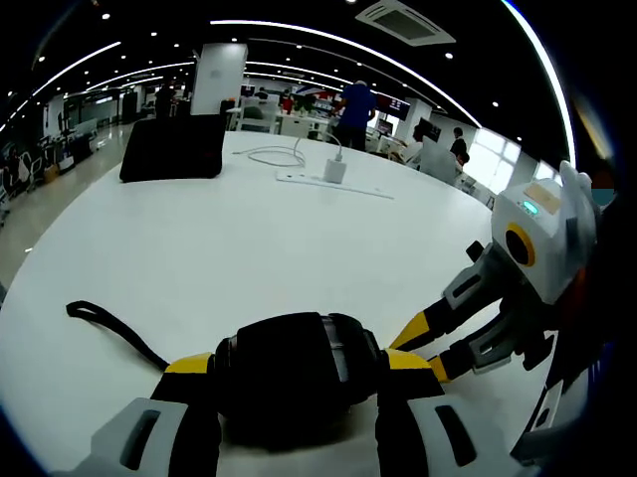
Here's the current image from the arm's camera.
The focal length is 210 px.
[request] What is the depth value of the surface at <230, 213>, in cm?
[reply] 28.3 cm
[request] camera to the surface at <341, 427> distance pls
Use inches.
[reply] 4.3 in
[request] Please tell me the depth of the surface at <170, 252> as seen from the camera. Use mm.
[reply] 201 mm
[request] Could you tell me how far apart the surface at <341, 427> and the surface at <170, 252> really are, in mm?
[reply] 234 mm
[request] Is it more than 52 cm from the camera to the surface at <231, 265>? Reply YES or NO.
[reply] NO
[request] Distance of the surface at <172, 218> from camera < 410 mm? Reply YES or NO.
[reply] YES
